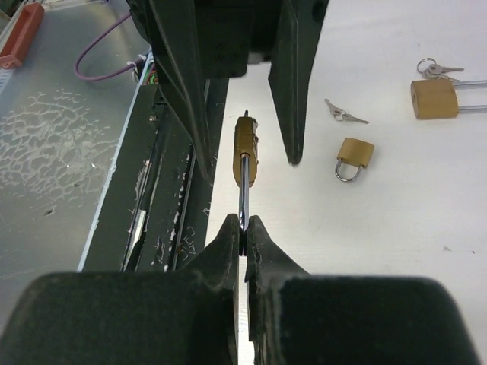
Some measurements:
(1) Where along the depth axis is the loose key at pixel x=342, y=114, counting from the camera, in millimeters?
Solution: Approximately 406 mm.
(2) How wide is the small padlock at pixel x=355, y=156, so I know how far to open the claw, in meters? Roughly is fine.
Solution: Approximately 0.04 m.
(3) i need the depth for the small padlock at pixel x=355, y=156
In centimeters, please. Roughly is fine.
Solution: Approximately 36 cm.
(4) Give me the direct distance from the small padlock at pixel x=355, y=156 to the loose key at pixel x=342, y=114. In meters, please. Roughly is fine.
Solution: Approximately 0.08 m.
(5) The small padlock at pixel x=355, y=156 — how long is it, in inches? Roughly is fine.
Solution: Approximately 2 in.
